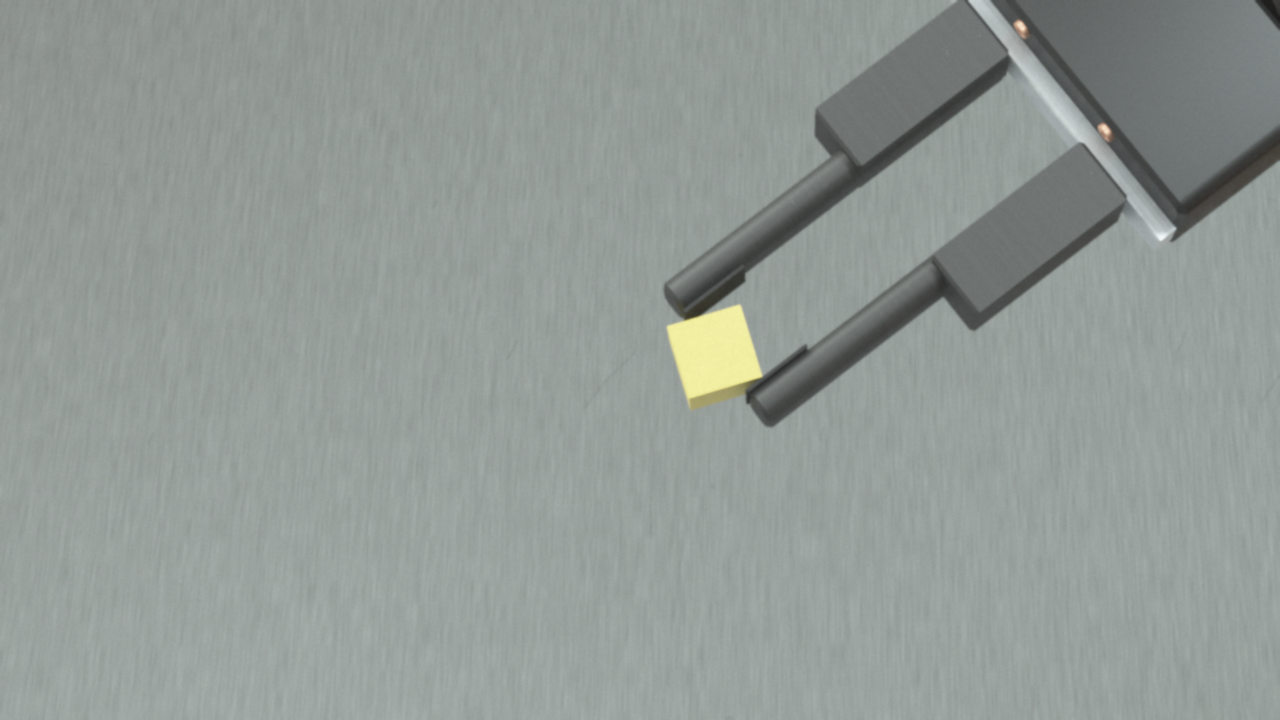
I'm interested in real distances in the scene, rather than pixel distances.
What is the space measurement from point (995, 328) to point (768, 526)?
0.599ft

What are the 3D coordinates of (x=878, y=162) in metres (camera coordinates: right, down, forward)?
(0.061, -0.050, 0.971)

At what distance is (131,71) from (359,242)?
198 millimetres

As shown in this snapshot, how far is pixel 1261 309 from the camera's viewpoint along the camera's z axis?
215.2cm

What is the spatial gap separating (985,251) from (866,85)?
0.05 m

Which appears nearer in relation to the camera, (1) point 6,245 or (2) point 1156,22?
(2) point 1156,22

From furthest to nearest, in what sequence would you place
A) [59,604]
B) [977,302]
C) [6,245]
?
1. [6,245]
2. [59,604]
3. [977,302]

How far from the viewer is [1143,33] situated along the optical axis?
0.96 m

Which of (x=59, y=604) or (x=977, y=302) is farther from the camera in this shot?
(x=59, y=604)

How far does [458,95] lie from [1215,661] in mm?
580

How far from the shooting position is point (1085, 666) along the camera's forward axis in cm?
202.7

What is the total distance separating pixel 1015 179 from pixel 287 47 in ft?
1.47

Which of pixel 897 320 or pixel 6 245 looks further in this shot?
pixel 6 245

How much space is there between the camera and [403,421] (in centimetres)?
214.4

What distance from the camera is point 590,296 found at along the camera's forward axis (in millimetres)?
2186

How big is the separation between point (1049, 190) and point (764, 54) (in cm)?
132.7

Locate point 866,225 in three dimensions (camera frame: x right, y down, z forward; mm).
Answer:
(131, -78, 2203)

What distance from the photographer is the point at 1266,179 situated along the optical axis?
7.232ft

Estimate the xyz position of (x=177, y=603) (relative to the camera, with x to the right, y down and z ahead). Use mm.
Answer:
(-253, 133, 2084)

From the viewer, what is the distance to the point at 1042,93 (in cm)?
97.2

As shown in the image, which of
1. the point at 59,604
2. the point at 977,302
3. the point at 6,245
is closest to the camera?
the point at 977,302

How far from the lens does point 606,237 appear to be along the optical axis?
2.21 metres

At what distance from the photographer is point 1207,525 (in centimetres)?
207.3
